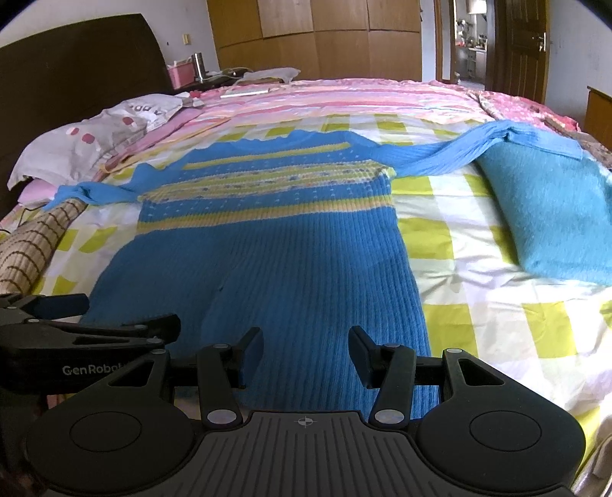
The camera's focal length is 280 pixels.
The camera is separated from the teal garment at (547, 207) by 8.4 in.
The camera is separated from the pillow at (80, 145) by 19.3 in.
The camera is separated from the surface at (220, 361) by 3.2 in.
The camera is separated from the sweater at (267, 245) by 10.9 in.
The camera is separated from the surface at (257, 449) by 1.9 in.
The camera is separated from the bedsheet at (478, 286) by 8.7 in.
